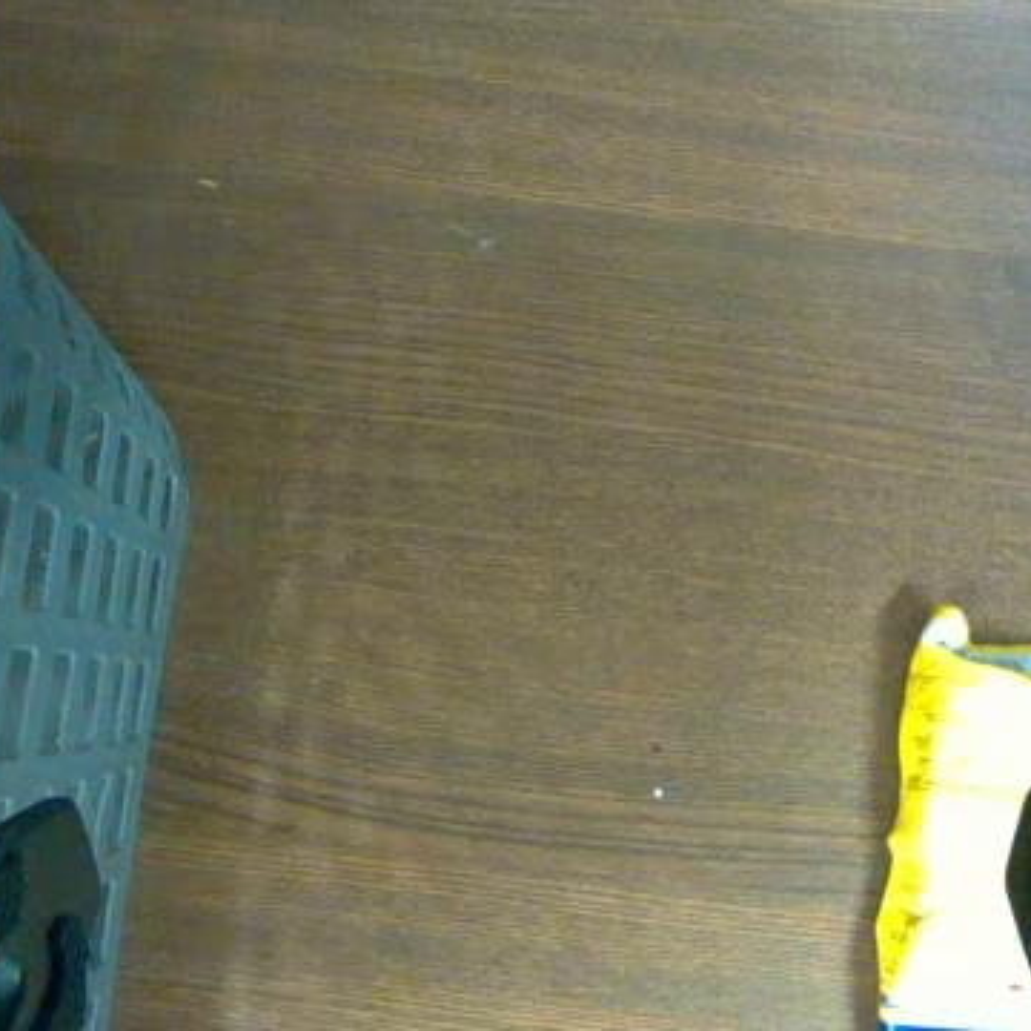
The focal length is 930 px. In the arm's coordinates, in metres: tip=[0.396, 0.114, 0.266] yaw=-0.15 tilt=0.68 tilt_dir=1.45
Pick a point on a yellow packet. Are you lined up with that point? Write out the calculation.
Yellow packet: pixel (1029, 714)
Where the gripper would land if lowered vertically: (564, 763)
Error right in the picture ≈ 0.173 m
Error up in the picture ≈ 0.020 m
Picture right, in the arm's axes = (cos(yaw), sin(yaw)) = (cos(-0.15), sin(-0.15)) = (0.989, -0.149)
Picture up, in the arm's axes = (-sin(yaw), cos(yaw)) = (0.149, 0.989)
Move = error right · picture right + error up · picture up = 0.173 · (0.989, -0.149) + 0.020 · (0.149, 0.989) = (0.174, -0.006) m
New position = tip + move = (0.396, 0.114) + (0.174, -0.006) = (0.570, 0.108) m
Length of the move = √(0.174² + (-0.006)²) = 0.174 m
Lined up (within 0.02 m)? 0.174 ≥ 0.02, so no
